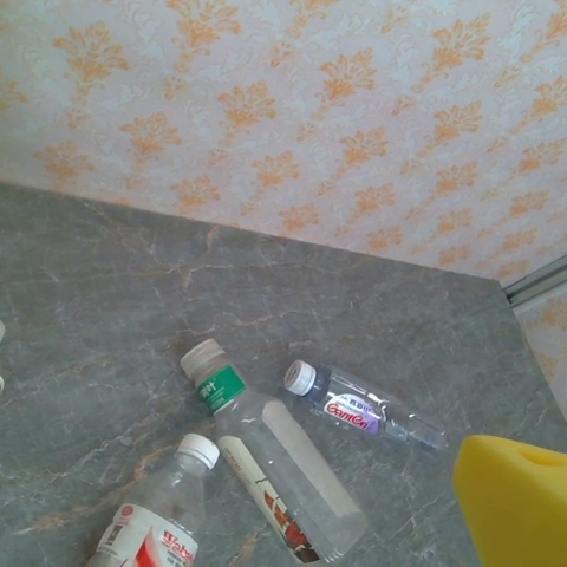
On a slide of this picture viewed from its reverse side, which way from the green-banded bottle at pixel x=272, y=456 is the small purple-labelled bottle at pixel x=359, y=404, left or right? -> left
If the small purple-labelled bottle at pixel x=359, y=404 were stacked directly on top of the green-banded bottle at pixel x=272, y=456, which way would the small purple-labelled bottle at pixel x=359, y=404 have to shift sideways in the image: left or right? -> left
